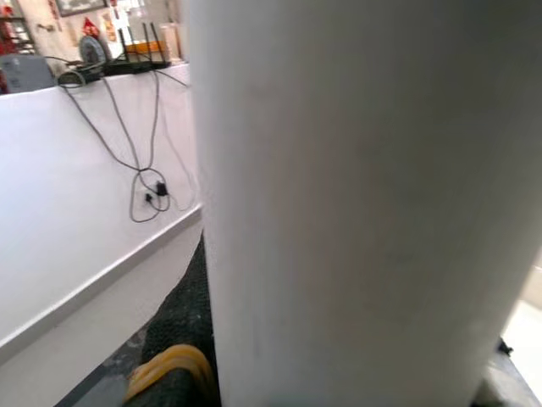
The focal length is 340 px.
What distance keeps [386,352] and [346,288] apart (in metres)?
0.015

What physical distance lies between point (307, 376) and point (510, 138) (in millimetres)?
49

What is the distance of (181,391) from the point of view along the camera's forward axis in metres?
0.060

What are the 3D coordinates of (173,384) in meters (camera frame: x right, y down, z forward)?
(-0.017, 0.034, 0.061)

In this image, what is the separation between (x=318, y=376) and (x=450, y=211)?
37 millimetres

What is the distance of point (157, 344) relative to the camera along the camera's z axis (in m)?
0.067

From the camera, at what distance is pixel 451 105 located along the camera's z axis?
41 millimetres

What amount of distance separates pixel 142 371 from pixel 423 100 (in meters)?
0.064

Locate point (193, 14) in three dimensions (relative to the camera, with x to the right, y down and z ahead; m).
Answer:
(-0.011, -0.026, 0.048)

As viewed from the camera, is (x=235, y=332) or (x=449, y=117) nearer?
(x=449, y=117)

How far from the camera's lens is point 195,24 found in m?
0.049

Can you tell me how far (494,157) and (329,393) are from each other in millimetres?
48

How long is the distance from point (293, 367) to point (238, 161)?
3.8cm

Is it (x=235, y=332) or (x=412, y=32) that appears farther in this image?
(x=235, y=332)

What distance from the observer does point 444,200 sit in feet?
0.148

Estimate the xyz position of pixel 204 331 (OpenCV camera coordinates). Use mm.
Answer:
(-13, 27, 68)

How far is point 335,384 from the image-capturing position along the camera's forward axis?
0.061m

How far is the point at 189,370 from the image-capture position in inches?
2.51

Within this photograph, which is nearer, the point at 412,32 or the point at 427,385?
the point at 412,32

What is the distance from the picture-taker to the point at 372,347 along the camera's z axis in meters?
0.056

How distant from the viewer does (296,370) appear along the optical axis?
6.0 cm
